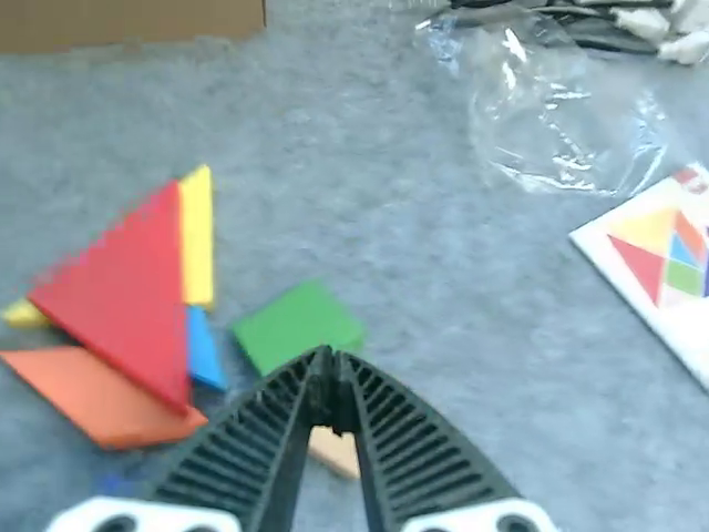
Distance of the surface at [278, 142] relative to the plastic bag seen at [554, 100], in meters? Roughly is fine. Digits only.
0.15
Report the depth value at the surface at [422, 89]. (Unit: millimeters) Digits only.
264
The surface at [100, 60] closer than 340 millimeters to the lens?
yes
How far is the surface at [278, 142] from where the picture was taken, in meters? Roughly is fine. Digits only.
0.23
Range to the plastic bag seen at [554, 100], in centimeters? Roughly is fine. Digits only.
28
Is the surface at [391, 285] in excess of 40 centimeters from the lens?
no
